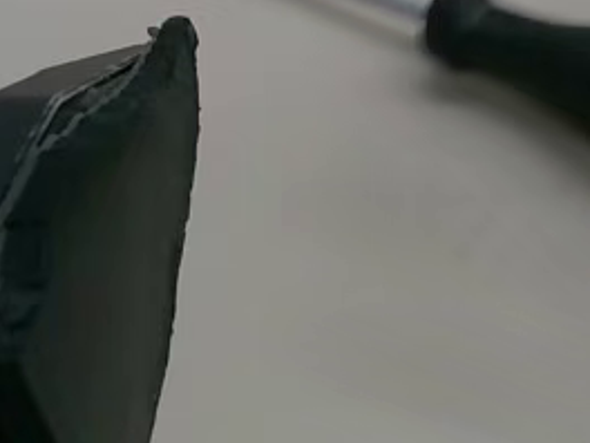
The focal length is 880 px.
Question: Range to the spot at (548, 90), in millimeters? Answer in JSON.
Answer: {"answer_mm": 189}

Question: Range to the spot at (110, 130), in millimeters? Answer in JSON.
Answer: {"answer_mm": 74}

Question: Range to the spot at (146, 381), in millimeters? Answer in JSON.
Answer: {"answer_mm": 82}

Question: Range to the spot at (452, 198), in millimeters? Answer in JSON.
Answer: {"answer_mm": 195}

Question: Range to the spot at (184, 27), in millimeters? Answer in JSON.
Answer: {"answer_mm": 100}

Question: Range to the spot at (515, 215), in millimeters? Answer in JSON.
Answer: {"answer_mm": 188}

